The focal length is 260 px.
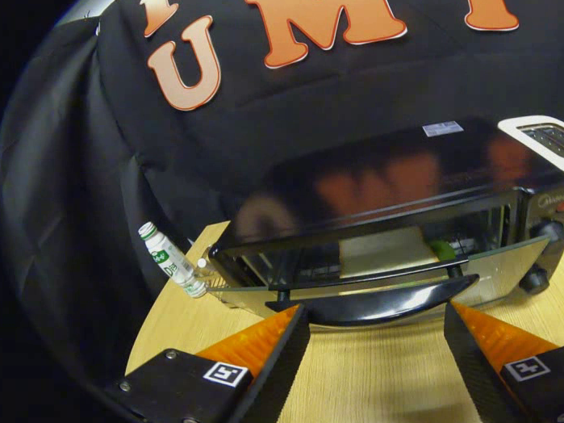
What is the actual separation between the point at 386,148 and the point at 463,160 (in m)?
0.102

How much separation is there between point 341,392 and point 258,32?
2.593 ft

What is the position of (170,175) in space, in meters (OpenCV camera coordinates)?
(-0.431, -0.142, 0.929)

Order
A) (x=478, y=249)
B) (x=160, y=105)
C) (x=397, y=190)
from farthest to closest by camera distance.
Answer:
(x=160, y=105) > (x=478, y=249) > (x=397, y=190)

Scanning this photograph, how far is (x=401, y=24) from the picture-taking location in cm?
40.0

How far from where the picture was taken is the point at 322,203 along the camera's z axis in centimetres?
21.9

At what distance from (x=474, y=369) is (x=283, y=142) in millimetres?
690

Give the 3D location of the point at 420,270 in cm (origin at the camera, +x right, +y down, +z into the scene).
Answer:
(7.3, 3.9, 12.7)

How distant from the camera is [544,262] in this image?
5.39 inches

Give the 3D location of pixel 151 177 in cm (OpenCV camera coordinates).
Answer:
(-53.8, -13.8, 96.1)

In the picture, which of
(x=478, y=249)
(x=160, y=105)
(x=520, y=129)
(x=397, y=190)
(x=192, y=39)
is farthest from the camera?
(x=160, y=105)

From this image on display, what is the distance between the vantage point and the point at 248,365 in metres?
0.090

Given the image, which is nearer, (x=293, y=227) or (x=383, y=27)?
(x=293, y=227)

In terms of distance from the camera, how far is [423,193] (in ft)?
0.551

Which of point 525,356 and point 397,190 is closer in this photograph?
point 525,356

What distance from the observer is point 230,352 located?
0.100 m

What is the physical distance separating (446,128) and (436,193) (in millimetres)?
172

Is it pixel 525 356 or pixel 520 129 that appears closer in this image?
pixel 525 356

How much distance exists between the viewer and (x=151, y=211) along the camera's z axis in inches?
36.88

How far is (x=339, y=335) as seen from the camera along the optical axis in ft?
0.930

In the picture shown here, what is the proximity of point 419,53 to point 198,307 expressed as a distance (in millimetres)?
753

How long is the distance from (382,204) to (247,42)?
0.629m

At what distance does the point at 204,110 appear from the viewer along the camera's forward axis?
716 millimetres
